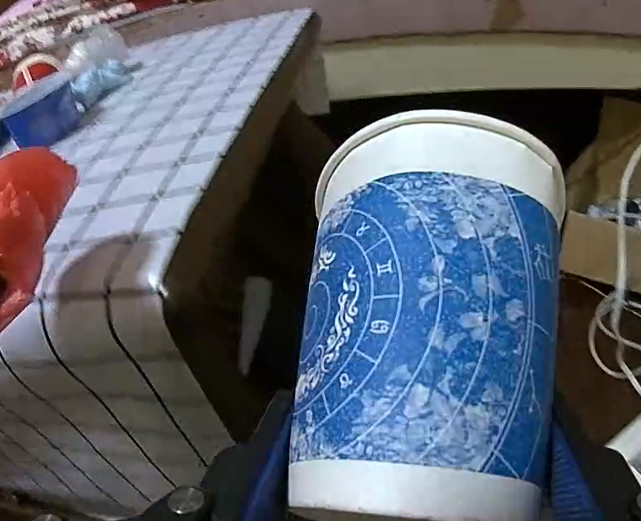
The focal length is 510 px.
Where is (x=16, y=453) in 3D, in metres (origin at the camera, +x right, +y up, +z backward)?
(-0.277, -0.162, -0.364)

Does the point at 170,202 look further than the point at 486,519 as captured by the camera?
Yes

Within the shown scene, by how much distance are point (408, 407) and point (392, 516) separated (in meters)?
0.019

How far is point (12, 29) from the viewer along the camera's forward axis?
74.6 centimetres

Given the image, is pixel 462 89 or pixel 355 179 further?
pixel 462 89

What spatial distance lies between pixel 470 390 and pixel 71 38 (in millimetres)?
888

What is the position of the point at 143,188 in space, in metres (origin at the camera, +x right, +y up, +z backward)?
(-0.111, 0.044, -0.298)

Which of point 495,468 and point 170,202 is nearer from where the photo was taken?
point 495,468

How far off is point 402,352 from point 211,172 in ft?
0.752

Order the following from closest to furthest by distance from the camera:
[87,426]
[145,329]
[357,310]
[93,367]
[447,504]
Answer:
[447,504] < [357,310] < [145,329] < [93,367] < [87,426]

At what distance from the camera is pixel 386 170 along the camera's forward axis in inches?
4.20

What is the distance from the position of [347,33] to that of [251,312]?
1.412 ft

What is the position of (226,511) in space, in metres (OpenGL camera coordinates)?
(-0.018, -0.042, -0.079)

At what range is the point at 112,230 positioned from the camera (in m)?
0.269

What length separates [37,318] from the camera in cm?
23.9

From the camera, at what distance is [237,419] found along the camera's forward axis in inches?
11.49

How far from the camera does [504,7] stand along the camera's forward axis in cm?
64.5

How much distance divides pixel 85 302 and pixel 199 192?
8.7cm

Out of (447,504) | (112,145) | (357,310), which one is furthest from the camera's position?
(112,145)

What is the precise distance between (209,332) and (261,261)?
1.787 feet

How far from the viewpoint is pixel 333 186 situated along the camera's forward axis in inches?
4.71

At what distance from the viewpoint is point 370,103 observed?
86.3 cm

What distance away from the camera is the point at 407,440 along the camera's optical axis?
7.9 cm
